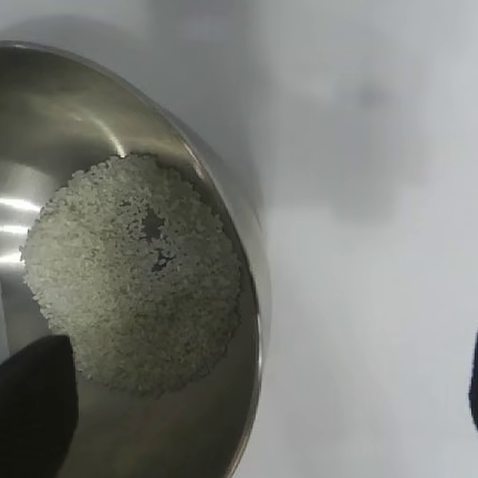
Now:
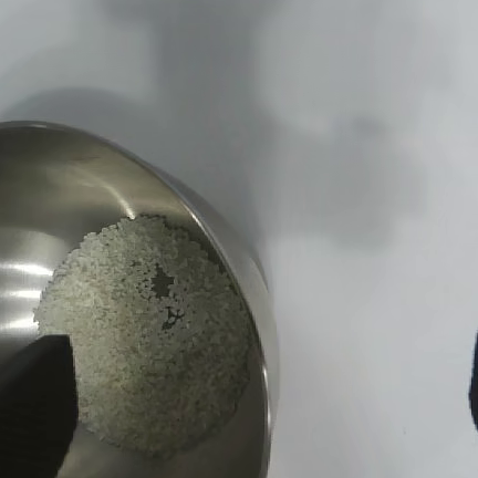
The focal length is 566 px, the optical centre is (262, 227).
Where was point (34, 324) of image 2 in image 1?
[21, 262]
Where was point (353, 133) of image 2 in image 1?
[355, 73]
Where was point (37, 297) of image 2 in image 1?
[23, 233]
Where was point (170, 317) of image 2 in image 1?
[161, 258]
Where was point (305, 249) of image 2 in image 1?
[301, 193]
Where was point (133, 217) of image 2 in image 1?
[123, 155]
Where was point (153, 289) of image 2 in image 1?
[143, 230]
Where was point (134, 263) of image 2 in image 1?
[124, 203]
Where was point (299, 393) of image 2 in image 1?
[289, 337]
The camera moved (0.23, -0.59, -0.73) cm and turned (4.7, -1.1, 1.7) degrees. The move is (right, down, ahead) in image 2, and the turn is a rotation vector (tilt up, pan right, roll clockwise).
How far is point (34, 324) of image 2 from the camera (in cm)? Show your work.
Same point in image 1: (21, 262)
Lens distortion: small
Corrected for the turn = (21, 262) rotated by (-4.7, 1.1, -1.7) degrees = (33, 315)
Parallax in y = 315 − 324 = -9 px, too small to triangulate
Depth by eye ≈ 32.2 cm
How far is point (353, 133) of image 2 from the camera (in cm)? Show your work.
Same point in image 1: (355, 73)
Lens distortion: small
Corrected for the turn = (355, 73) rotated by (-4.7, 1.1, -1.7) degrees = (360, 119)
Parallax in y = 119 − 133 = -14 px
Pixels from centre = 119 − 227 = -108 px
Depth = (focal length × move down − pixels from centre × move ahead) ÷ parallax = (566 × (-0.59) − (-108) × (-0.73)) ÷ (-14) = (-333.94 − 78.84) ÷ (-14) = -412.78 ÷ (-14) = 29.5 cm
